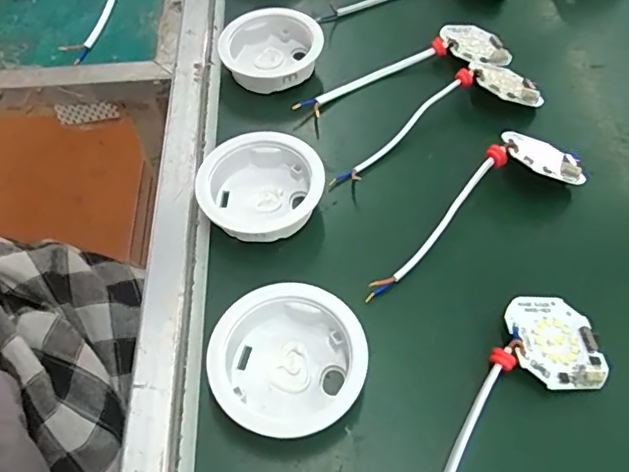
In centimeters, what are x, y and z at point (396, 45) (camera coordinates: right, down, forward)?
(6.2, -14.5, 42.7)

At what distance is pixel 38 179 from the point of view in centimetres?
133.5

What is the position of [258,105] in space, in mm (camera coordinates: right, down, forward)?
(-40, -92, 393)

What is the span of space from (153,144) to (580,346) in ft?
1.264

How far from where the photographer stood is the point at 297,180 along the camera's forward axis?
0.342m

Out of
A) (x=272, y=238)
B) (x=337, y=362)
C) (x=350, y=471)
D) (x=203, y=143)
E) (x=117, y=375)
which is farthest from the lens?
(x=117, y=375)

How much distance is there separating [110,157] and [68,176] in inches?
4.36

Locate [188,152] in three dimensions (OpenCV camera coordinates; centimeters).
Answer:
(-7.9, -5.3, 34.7)

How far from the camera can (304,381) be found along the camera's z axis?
0.272 metres

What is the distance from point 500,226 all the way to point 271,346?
158 mm

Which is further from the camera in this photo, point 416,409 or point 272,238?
point 272,238

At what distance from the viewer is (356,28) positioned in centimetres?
43.8

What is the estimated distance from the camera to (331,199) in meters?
0.341

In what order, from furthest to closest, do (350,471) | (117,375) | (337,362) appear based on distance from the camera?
(117,375), (337,362), (350,471)

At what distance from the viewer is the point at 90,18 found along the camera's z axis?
0.468 m

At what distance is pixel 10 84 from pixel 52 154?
1.026 m

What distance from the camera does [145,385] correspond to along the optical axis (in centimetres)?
26.3

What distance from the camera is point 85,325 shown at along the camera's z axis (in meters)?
0.404

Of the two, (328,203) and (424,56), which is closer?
(328,203)

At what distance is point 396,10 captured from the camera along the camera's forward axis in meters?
0.453

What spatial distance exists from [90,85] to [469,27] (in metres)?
0.295

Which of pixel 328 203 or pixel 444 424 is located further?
pixel 328 203

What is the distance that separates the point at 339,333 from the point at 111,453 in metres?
0.197
